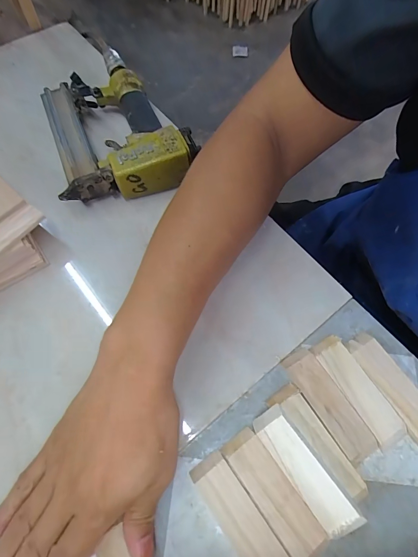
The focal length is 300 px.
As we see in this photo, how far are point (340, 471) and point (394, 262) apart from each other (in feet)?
0.687

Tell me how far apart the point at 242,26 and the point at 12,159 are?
74.22 inches

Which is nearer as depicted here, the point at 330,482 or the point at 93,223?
the point at 330,482

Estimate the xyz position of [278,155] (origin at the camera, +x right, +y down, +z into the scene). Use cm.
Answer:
(6.0, -10.5, 25.9)

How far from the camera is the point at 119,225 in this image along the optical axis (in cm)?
34.3

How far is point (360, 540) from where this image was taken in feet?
0.751

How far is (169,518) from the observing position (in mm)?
235

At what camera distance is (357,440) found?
250 millimetres

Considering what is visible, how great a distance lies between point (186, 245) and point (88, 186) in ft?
0.516

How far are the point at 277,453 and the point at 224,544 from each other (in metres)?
0.075

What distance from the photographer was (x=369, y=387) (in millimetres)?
268

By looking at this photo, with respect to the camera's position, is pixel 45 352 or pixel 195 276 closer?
pixel 195 276

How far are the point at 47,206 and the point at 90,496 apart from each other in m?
0.283

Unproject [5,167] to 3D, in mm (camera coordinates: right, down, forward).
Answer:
(-245, -134, 366)

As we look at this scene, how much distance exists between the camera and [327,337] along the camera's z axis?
29.4cm

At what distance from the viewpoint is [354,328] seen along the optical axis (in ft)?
0.983

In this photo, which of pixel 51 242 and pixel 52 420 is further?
pixel 51 242

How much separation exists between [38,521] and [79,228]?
0.846 ft

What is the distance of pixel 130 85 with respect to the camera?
0.375 m

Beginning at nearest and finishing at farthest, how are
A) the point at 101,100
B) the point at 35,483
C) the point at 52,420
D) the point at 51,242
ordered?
the point at 35,483 → the point at 52,420 → the point at 51,242 → the point at 101,100

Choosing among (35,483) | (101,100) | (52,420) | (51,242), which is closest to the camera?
(35,483)

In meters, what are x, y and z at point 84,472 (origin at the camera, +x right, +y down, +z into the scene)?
(-0.083, 0.130, 0.204)

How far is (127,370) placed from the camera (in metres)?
0.211
